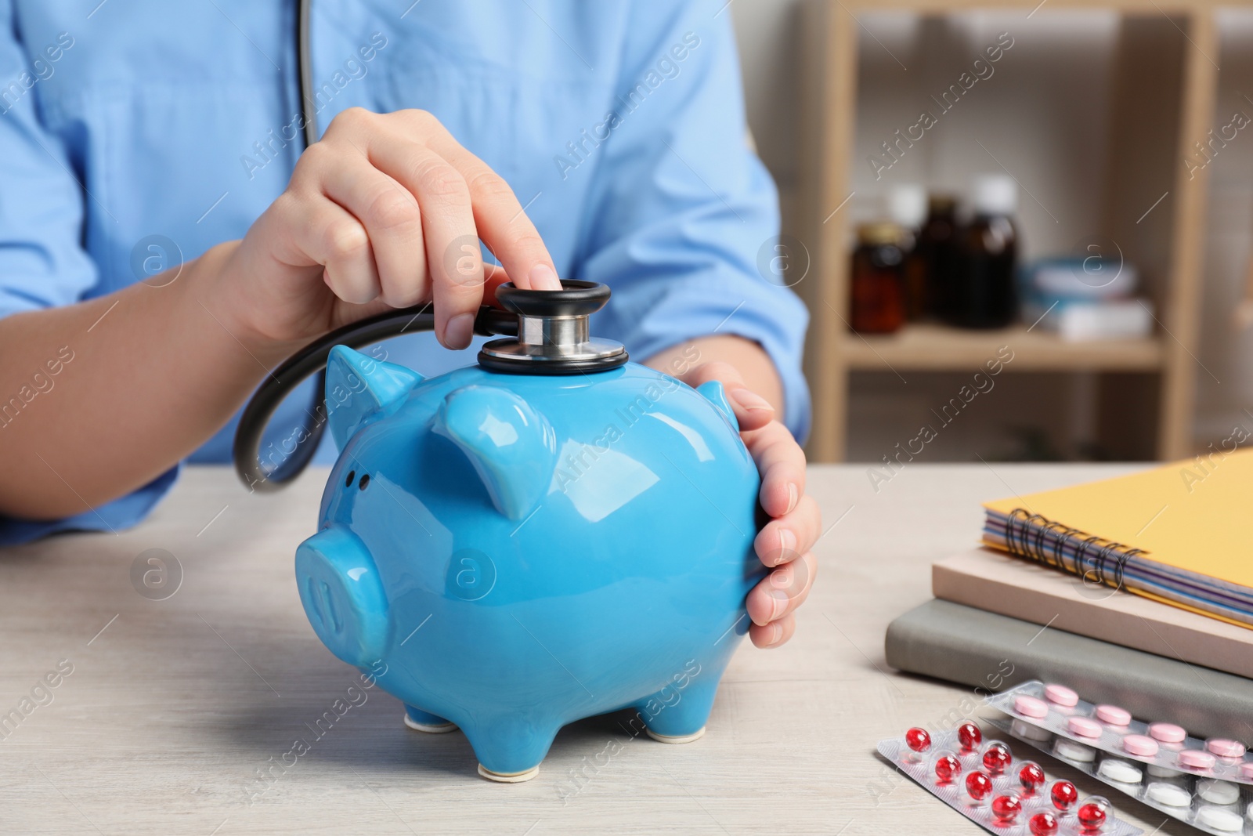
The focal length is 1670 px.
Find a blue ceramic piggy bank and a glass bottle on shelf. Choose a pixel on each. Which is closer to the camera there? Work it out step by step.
Blue ceramic piggy bank: at (532, 547), depth ~ 54.8 cm
Glass bottle on shelf: at (987, 257), depth ~ 122.1 cm
Depths: 54.8 < 122.1
Closer to the camera: blue ceramic piggy bank
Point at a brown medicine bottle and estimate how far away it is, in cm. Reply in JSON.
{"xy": [939, 255], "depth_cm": 124.8}
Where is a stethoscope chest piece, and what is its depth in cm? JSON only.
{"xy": [553, 332], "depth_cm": 57.5}
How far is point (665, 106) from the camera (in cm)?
83.4
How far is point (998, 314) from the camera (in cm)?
122.9
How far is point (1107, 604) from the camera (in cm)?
60.9
